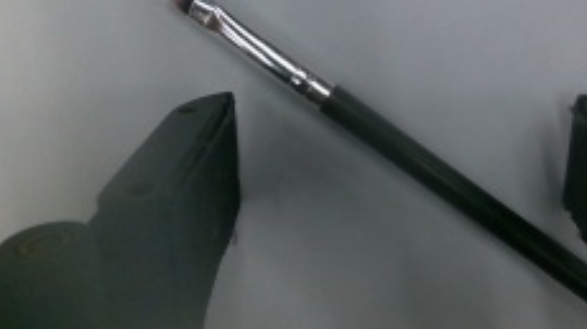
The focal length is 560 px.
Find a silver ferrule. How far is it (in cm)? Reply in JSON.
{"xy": [205, 14], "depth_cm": 10.7}
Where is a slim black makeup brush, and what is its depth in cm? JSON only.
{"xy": [338, 103], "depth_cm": 10.3}
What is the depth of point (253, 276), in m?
0.109
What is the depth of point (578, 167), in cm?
8.7
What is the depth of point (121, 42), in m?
0.109
